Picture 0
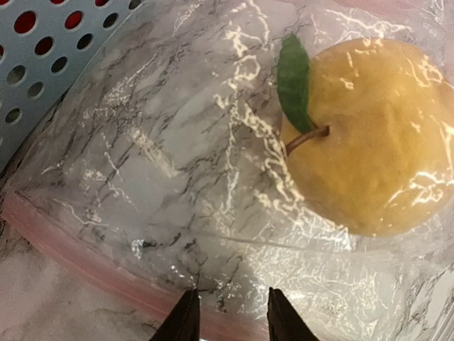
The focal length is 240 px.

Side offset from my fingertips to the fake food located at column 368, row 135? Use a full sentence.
Seen from the wrist camera, the fake food located at column 368, row 135 is offset from the fingertips by 4.1 centimetres right.

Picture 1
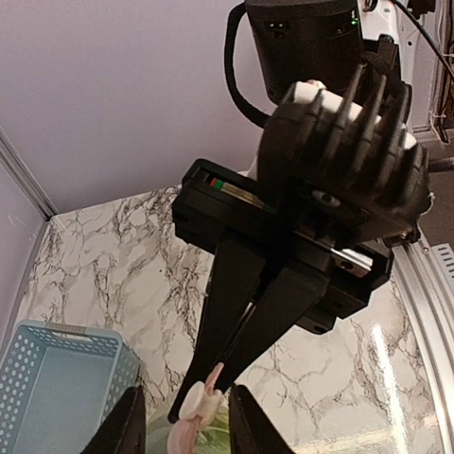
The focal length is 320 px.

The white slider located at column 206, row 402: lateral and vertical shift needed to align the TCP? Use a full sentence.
The in-plane displacement between the gripper axis and the white slider located at column 206, row 402 amounts to 0.7 centimetres right and 1.2 centimetres down.

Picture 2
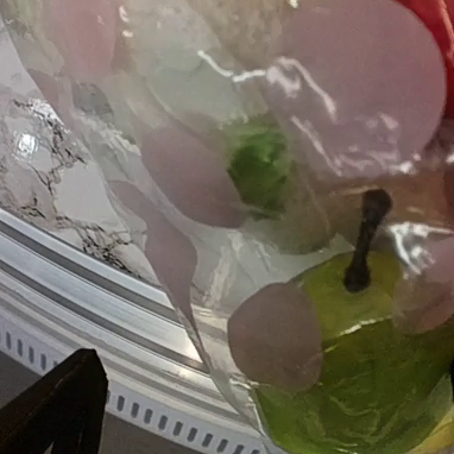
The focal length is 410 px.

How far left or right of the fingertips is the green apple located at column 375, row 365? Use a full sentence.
The left-right offset of the green apple located at column 375, row 365 with respect to the end effector is 1.6 centimetres right.

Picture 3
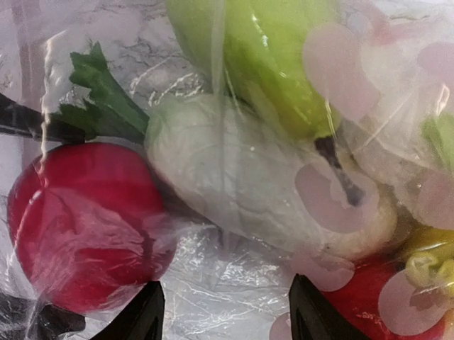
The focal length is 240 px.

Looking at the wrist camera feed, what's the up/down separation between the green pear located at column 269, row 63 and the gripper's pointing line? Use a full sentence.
Seen from the wrist camera, the green pear located at column 269, row 63 sits off the gripper axis vertically, at 8.6 centimetres up.

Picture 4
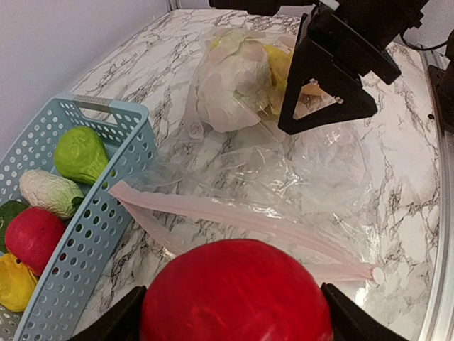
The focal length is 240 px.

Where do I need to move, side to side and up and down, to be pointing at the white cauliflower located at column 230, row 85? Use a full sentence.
Relative to where the gripper currently aims, the white cauliflower located at column 230, row 85 lies 0.2 centimetres left and 7.5 centimetres up.

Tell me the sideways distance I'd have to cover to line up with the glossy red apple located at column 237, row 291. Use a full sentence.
Taken left-right from the claw, the glossy red apple located at column 237, row 291 is located 0.1 centimetres right.

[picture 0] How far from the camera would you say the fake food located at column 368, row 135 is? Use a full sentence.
From where the picture was taken, the fake food located at column 368, row 135 is about 6.5 centimetres away.

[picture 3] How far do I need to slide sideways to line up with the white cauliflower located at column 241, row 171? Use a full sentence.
The sideways correction needed to align the end effector with the white cauliflower located at column 241, row 171 is 0.4 centimetres right.

